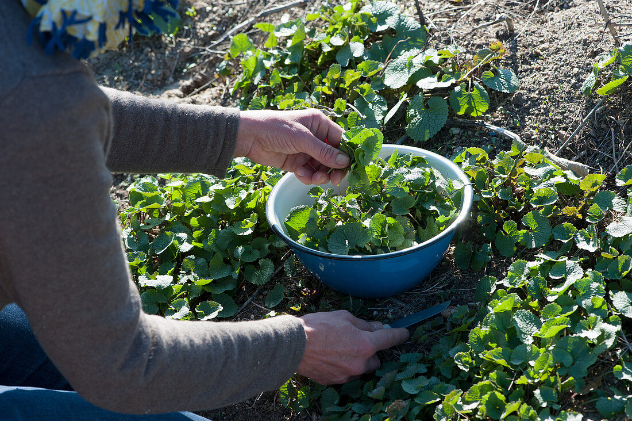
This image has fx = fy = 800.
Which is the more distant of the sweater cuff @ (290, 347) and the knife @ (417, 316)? knife
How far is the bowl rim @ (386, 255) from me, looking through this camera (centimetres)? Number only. 96.5
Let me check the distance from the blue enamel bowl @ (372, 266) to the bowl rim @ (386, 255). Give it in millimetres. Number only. 33
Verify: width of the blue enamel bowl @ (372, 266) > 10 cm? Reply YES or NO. YES
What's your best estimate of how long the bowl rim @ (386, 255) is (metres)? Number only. 0.255
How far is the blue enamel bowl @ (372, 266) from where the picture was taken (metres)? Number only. 0.990
